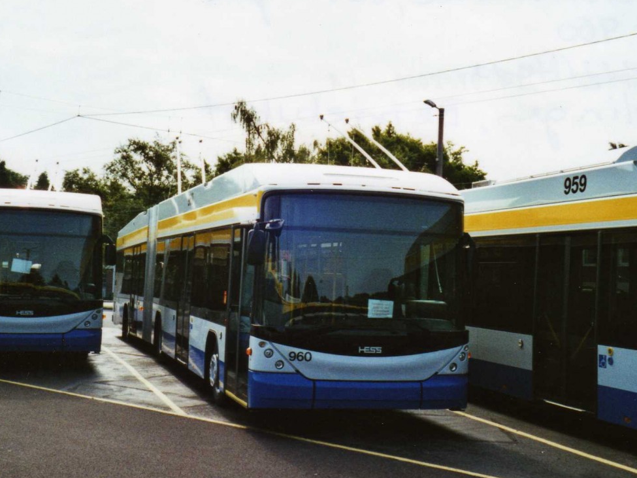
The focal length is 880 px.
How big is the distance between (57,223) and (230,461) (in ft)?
25.7

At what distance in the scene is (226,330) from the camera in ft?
35.2

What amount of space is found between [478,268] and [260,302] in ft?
13.2

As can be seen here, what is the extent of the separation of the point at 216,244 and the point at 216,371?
5.62ft

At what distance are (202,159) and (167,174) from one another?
4126 centimetres

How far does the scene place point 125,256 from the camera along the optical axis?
2283 centimetres

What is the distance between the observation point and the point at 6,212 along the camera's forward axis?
14166mm

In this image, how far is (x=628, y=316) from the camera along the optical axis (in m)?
9.04

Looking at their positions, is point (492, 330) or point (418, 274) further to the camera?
point (492, 330)

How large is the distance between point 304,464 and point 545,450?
275 centimetres

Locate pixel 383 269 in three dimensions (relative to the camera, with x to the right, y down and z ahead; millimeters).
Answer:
(680, 313, 9149)

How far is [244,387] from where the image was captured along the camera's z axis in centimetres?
968

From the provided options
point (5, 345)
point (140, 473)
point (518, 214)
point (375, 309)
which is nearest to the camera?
point (140, 473)

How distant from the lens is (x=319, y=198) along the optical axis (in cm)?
925

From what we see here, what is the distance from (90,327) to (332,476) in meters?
7.99

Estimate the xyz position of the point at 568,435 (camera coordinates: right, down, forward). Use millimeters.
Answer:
(2858, 2253, 10126)

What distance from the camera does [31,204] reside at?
47.2ft

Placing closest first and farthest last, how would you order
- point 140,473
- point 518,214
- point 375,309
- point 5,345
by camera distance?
1. point 140,473
2. point 375,309
3. point 518,214
4. point 5,345

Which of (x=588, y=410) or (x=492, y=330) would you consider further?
(x=492, y=330)

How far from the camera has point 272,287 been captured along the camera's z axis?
9028 mm

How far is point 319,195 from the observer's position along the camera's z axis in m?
9.26

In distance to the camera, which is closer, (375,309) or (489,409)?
(375,309)

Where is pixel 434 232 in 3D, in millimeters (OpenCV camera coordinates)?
(1240, -70, 9448)
